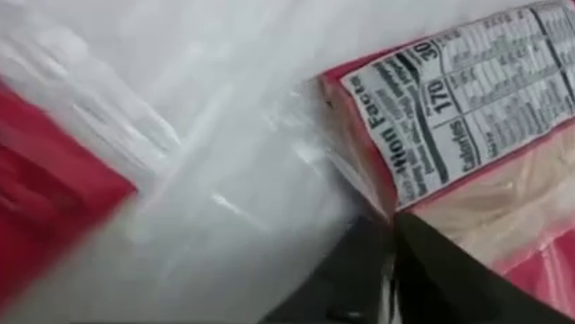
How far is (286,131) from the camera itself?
0.329 feet

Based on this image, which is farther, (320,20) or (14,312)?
(320,20)

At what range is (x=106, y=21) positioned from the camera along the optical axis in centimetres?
8.5

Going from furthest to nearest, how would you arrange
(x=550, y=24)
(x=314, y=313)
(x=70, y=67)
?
(x=550, y=24)
(x=70, y=67)
(x=314, y=313)

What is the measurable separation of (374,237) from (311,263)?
1.8 cm

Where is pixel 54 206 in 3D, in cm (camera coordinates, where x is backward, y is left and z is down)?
(-7.8, 3.8, 0.7)

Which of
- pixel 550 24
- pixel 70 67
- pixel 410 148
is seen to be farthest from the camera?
pixel 550 24

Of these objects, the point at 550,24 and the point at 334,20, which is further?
the point at 550,24

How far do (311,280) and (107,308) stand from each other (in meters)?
0.038

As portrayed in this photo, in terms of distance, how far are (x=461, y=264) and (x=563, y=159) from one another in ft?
0.257

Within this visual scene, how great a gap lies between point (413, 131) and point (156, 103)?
0.190 feet

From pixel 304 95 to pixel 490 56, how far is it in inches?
2.26

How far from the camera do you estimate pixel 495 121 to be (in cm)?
11.6

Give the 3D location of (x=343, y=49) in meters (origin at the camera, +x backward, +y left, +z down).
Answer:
(-0.108, -0.014, -0.028)

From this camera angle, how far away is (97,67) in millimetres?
84

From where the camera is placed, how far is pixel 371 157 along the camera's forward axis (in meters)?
0.103

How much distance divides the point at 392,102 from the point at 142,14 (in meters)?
0.057

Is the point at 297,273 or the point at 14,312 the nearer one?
the point at 14,312

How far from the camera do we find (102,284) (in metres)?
0.083

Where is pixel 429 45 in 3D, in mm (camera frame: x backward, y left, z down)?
(-112, -37, -30)

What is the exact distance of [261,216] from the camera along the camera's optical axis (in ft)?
0.318

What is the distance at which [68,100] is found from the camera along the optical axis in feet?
0.270

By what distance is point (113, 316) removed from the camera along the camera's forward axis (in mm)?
84
